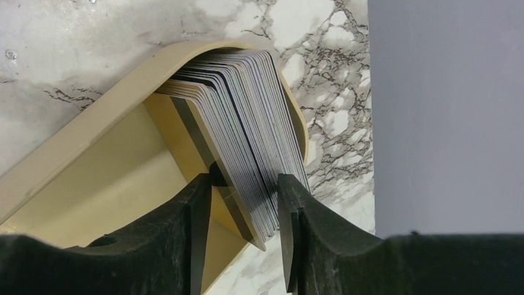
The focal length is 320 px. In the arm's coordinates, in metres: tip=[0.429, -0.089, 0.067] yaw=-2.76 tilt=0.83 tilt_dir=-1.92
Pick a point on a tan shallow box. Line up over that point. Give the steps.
Tan shallow box: pixel (105, 170)
Going straight down, the gripper lands at: (245, 179)
Gap right in the image ≈ -0.051 m
Gap up in the image ≈ 0.001 m
Image right, in the arm's axes = (cos(yaw), sin(yaw)) = (cos(-2.76), sin(-2.76)) = (-0.928, -0.372)
Image up, in the arm's axes = (-sin(yaw), cos(yaw)) = (0.372, -0.928)
Move = gap right × image right + gap up × image up = -0.051 × (-0.928, -0.372) + 0.001 × (0.372, -0.928) = (0.048, 0.018) m
New position = tip + move = (0.429, -0.089) + (0.048, 0.018) = (0.477, -0.071) m
Length of the move = √(0.048² + 0.018²) = 0.051 m
Lined up before moving (within 0.02 m)? 0.051 ≥ 0.02, so no
